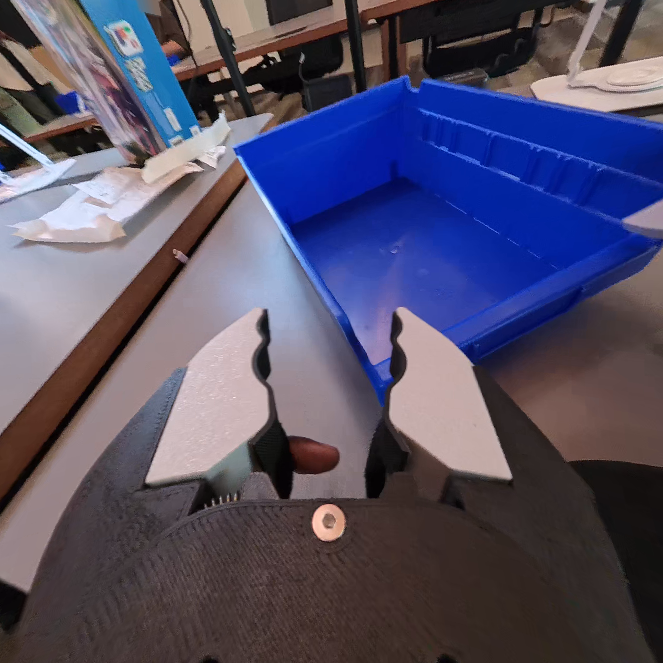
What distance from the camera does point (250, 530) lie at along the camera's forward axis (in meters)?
0.048

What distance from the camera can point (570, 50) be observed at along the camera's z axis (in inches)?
95.27

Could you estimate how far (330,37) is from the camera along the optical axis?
129.4cm

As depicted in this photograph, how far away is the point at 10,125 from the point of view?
271.3 cm

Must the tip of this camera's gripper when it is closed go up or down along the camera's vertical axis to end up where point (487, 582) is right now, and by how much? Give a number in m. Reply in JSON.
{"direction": "down", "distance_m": 0.048}

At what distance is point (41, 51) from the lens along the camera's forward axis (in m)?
1.683

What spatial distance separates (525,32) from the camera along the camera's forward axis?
1.165m

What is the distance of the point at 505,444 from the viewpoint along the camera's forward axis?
66 millimetres

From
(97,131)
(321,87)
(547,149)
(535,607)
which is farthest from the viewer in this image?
(97,131)

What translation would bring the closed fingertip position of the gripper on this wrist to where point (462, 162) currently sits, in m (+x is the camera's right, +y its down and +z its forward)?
(0.133, -0.160, 0.136)

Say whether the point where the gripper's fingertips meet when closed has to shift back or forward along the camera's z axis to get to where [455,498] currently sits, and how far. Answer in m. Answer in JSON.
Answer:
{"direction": "back", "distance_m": 0.084}

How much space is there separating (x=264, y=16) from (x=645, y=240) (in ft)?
16.874

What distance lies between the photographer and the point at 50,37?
1.423 ft

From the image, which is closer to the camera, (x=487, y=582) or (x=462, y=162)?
(x=487, y=582)

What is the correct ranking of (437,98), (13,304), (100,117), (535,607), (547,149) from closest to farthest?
(535,607) < (547,149) < (437,98) < (13,304) < (100,117)

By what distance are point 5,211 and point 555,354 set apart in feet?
3.240

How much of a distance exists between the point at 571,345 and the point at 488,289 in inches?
2.80

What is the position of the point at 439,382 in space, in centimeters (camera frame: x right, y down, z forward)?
(3.3, 1.5, 8.4)

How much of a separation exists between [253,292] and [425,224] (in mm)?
204

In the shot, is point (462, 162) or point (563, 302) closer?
point (563, 302)

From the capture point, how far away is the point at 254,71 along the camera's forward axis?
1.469m

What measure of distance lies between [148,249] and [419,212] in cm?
32.9

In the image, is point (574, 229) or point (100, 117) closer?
point (574, 229)

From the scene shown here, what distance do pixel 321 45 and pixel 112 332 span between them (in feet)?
5.601

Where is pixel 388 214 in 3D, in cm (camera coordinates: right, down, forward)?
(6.9, -14.0, 33.4)

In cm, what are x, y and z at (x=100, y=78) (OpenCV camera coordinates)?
(-36.1, -39.5, 43.5)

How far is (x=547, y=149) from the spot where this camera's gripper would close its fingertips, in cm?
21.3
